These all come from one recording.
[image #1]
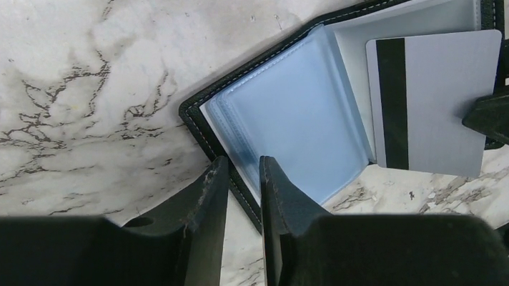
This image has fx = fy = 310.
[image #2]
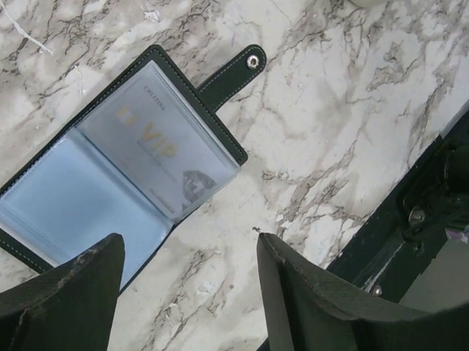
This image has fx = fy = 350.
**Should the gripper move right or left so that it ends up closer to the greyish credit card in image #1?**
Right

